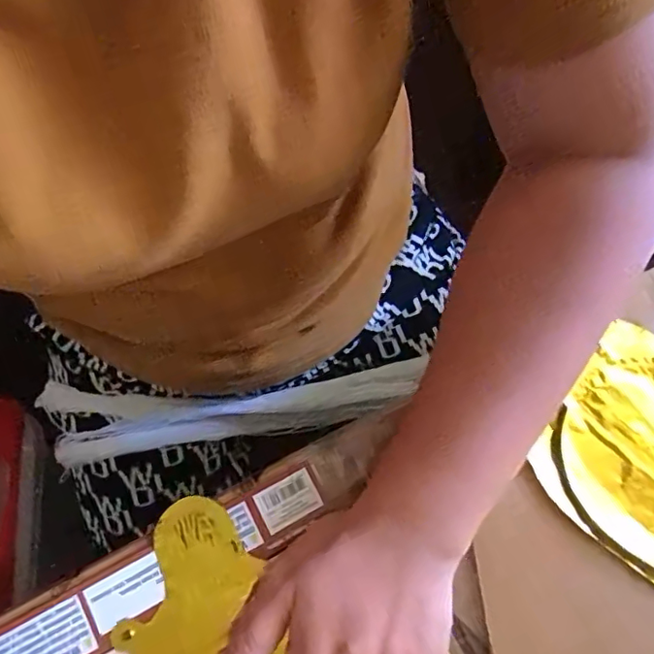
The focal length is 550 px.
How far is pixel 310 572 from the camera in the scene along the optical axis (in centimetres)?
25.5

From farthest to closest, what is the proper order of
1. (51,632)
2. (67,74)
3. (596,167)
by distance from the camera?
(51,632) → (596,167) → (67,74)

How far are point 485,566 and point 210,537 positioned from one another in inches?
5.72

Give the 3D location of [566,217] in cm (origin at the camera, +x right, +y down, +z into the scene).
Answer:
(10.3, -4.7, 23.5)

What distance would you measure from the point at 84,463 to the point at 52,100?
1.303ft

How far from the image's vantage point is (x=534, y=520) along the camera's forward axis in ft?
0.94

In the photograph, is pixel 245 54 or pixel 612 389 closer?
pixel 245 54

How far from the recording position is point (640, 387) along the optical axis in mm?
308

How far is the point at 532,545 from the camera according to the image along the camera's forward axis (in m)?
0.29

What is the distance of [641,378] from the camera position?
30.9 centimetres

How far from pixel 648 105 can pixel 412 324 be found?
32.2 cm

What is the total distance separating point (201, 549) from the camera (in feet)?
0.93

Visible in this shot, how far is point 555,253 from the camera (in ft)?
0.79

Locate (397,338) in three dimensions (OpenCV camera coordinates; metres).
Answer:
(0.067, 0.011, 0.524)

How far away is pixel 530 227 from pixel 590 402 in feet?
0.39

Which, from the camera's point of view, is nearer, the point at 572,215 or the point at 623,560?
the point at 572,215

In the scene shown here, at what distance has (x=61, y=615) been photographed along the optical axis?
0.900ft

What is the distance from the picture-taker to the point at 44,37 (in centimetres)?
17.3

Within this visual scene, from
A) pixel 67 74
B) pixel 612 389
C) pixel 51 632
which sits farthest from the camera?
pixel 612 389

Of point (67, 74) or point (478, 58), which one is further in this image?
point (478, 58)

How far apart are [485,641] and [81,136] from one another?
297mm

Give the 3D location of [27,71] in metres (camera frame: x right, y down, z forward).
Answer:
(-0.097, -0.083, 0.177)

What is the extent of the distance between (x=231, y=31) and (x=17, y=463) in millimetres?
650
